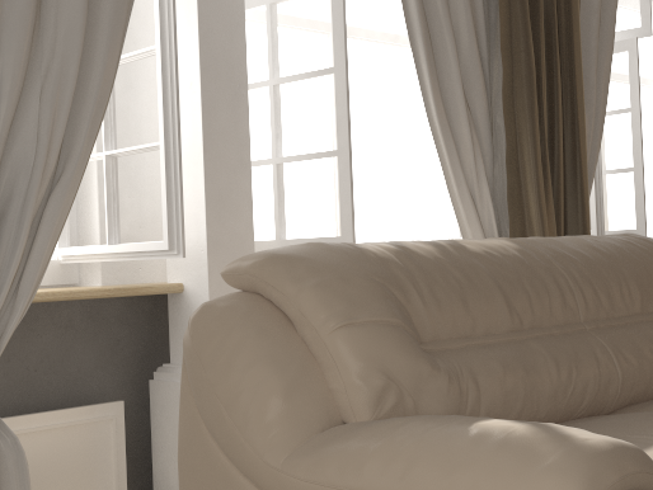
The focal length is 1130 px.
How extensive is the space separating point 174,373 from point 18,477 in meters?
1.01

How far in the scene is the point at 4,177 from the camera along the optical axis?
261 centimetres

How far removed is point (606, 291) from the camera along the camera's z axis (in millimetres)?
2997

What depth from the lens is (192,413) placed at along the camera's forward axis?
7.78ft

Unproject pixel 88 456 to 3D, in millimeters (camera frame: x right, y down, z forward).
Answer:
(-724, 642, 3415)

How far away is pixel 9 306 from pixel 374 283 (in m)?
0.87

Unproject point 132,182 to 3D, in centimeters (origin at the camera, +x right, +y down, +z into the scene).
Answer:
(-64, -21, 371)

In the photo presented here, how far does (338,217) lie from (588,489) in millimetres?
2932

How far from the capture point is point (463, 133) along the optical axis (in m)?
3.83

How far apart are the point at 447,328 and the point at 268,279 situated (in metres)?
0.42

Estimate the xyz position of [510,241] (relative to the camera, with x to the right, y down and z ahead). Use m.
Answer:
(0.48, -0.01, 2.97)

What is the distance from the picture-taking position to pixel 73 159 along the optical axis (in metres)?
2.69

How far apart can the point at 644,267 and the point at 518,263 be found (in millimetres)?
590

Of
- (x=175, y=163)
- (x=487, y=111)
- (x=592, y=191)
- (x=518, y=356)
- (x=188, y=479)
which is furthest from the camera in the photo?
(x=592, y=191)

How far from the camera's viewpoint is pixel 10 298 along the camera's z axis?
8.53 ft

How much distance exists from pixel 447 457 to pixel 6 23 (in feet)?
4.74

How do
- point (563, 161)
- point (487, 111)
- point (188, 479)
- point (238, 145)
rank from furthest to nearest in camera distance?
point (563, 161) > point (487, 111) > point (238, 145) > point (188, 479)

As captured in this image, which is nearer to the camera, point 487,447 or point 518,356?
point 487,447

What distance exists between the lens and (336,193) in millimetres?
4608

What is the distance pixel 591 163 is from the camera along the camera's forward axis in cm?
446

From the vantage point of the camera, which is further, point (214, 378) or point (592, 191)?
point (592, 191)

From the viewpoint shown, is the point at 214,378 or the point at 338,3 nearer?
the point at 214,378

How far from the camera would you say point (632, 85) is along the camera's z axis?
5.11 metres
